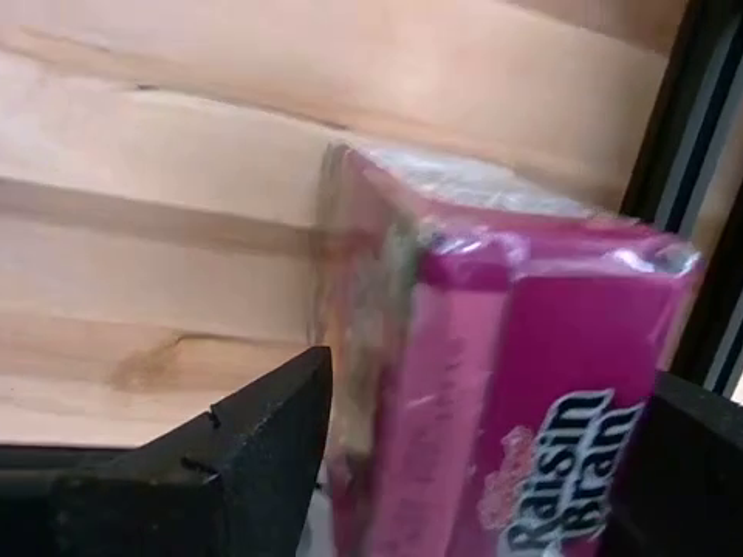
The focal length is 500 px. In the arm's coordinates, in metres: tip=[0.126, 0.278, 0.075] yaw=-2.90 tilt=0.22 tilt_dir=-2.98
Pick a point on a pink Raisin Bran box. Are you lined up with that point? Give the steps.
Pink Raisin Bran box: at (533, 372)
Spot straight below the gripper: (465, 364)
Error right in the picture ≈ -0.004 m
Error up in the picture ≈ 0.023 m
Picture right, in the arm's axes = (cos(yaw), sin(yaw)) = (cos(-2.90), sin(-2.90)) = (-0.971, -0.239)
Picture up, in the arm's axes = (-sin(yaw), cos(yaw)) = (0.239, -0.971)
Move = error right × picture right + error up × picture up = -0.004 × (-0.971, -0.239) + 0.023 × (0.239, -0.971) = (0.009, -0.021) m
Goal = tip + move = (0.126, 0.278) + (0.009, -0.021) = (0.135, 0.257) m
Distance to move = √(0.009² + (-0.021)²) = 0.023 m
Lined up (within 0.02 m)? 0.023 ≥ 0.02, so no
